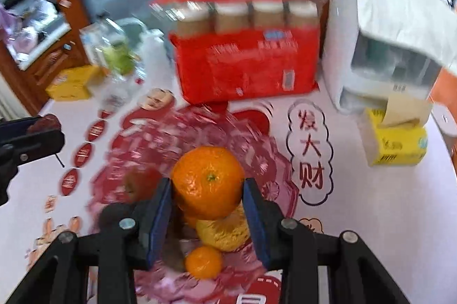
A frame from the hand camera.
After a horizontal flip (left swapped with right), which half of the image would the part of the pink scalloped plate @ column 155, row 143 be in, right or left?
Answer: Right.
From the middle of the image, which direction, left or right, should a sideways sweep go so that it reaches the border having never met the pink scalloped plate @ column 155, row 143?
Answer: Right.
